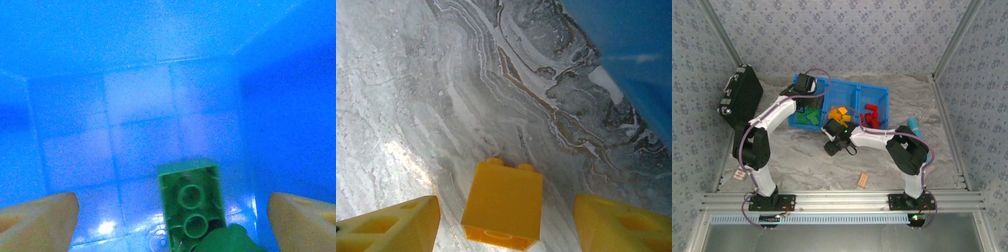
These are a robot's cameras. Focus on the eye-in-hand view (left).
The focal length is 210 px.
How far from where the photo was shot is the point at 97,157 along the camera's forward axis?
145 mm

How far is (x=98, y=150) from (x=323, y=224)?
129mm

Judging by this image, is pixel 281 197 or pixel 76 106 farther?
pixel 76 106

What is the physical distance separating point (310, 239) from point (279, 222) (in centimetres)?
1.9

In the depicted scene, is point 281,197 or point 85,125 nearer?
point 281,197

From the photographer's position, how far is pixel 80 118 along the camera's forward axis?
0.144m

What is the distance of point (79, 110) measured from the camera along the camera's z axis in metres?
0.143

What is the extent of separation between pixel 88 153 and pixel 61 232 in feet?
0.225

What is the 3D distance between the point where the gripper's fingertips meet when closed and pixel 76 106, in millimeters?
97

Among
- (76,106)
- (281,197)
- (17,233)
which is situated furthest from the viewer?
(76,106)

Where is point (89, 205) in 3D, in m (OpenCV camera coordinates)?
(-0.058, 0.056, 0.145)

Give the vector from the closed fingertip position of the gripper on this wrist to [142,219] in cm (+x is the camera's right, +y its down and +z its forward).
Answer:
(-2.2, 3.3, 5.7)

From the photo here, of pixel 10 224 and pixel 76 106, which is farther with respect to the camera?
pixel 76 106

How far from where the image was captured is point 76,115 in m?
0.143

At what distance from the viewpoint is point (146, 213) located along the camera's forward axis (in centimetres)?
15.0

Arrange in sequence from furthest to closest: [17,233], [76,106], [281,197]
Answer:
[76,106], [281,197], [17,233]

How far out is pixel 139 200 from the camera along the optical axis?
0.149 metres

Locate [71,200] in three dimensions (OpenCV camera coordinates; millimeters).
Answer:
(-43, 32, 89)

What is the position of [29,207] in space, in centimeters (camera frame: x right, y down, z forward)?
(-5.3, 3.0, 7.6)

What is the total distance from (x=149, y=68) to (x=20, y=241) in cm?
12.0

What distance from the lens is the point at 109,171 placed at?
146 millimetres

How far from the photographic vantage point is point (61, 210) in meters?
0.082

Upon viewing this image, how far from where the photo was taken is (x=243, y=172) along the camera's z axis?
6.16 inches

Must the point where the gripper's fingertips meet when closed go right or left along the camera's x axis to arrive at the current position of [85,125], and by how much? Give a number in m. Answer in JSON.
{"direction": "left", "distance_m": 0.061}

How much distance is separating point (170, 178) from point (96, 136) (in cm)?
6.0

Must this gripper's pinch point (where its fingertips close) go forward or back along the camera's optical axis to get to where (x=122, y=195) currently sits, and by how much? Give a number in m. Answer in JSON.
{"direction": "forward", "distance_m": 0.055}

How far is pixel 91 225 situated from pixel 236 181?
0.111 metres
